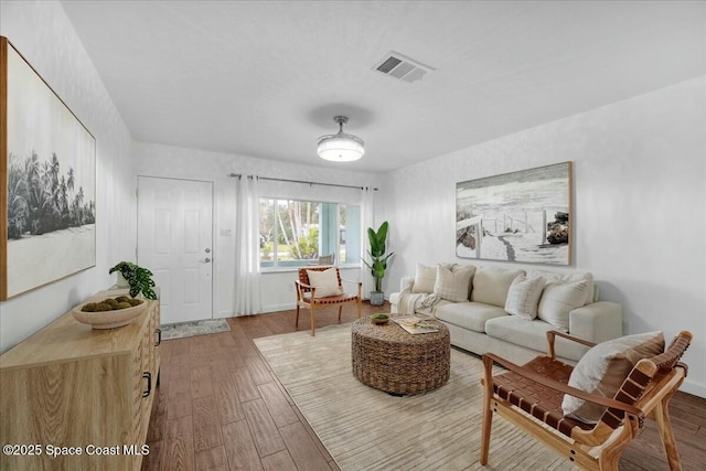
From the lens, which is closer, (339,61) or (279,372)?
(339,61)

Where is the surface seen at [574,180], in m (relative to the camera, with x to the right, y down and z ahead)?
(2.32, -0.58, 3.26)

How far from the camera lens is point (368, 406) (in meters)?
2.35

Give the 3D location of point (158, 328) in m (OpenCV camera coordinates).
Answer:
(-1.47, 0.70, 2.34)

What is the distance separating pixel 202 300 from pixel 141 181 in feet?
6.11

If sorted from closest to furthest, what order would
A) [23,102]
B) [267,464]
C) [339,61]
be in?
1. [23,102]
2. [267,464]
3. [339,61]

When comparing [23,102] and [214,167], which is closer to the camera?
[23,102]

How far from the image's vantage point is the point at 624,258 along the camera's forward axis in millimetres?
2887

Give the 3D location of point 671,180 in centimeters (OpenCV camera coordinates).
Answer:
(268, -46, 262)

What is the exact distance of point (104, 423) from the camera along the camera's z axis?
1.20 meters

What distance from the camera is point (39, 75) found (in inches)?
55.9

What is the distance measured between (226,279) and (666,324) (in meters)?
5.09

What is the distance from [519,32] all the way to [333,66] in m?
1.25

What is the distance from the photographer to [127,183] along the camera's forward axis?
372 cm

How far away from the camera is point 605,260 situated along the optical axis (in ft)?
9.90

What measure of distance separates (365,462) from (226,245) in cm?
381

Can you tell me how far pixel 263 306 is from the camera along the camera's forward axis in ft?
16.7

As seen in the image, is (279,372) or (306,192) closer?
(279,372)

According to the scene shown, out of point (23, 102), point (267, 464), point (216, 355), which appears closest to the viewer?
point (23, 102)

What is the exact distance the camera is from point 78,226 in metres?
1.93

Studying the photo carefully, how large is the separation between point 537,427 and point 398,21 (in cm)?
234

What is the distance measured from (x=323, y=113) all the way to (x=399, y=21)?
148 centimetres

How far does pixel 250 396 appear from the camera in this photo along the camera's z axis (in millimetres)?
2500
